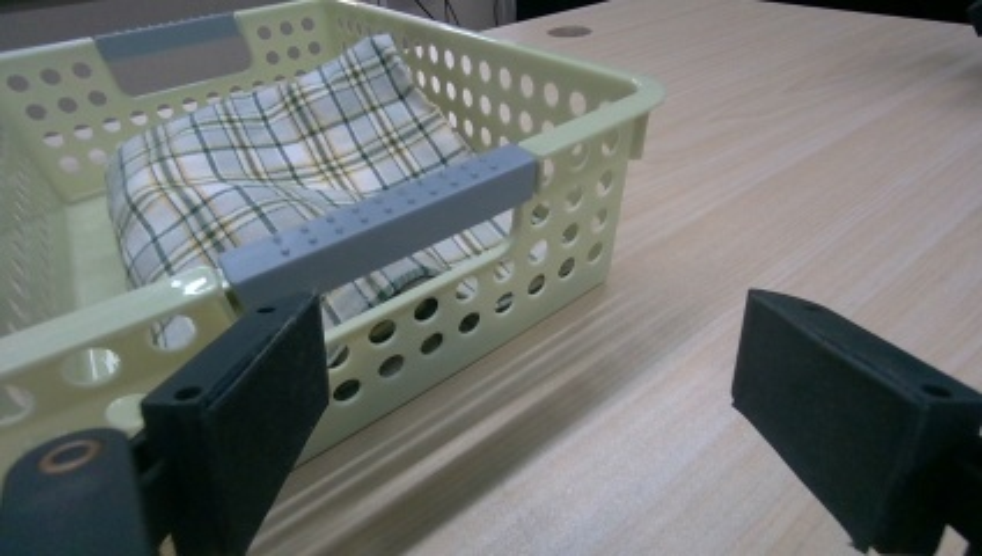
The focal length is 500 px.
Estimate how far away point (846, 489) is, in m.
0.070
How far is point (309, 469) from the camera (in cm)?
15.6
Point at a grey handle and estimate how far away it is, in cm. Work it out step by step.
Location: (346, 244)
Opposite edges: (232, 288), (537, 170)
Span in pixels = sqrt((537 - 232)**2 + (288 - 170)**2) = 327 px
True span ~ 7.7 cm
Distance from the camera = focal length * true span / span in pixels = 500 * 7.7 / 327 = 11.8 cm
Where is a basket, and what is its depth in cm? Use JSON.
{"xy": [91, 89], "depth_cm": 29.0}
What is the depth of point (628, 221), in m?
0.252
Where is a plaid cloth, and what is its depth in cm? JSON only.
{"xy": [288, 151], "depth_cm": 23.6}
